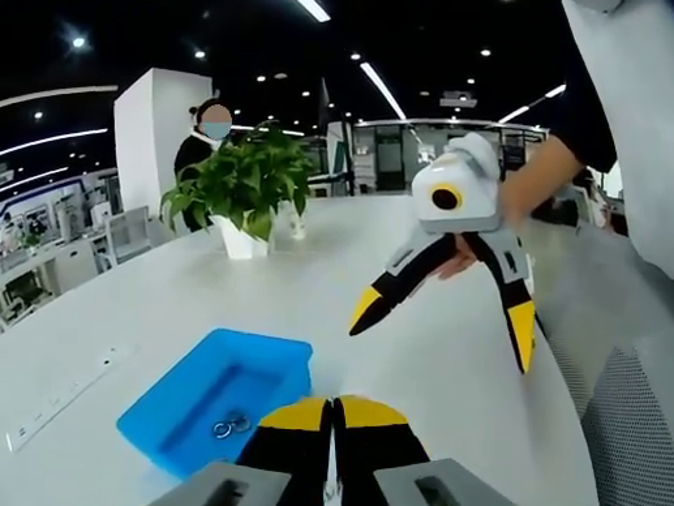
The distance between the camera and the spot at pixel (106,297) comes out to fifty centimetres.
The camera sees the spot at pixel (125,175) at a depth of two hundred sixty-one centimetres.
Given the spot at pixel (411,384) and the spot at pixel (400,162), the farther one from the lens is the spot at pixel (400,162).
From the lens, the spot at pixel (419,254) is about twenty-five centimetres away.
Looking through the camera, the spot at pixel (365,172) is about five hundred sixty-six centimetres away.
Judging by eye, the spot at pixel (200,317) is forty-one centimetres from the camera.
The 3D distance between the spot at pixel (419,254) and the spot at pixel (411,384) comes to thirteen centimetres.
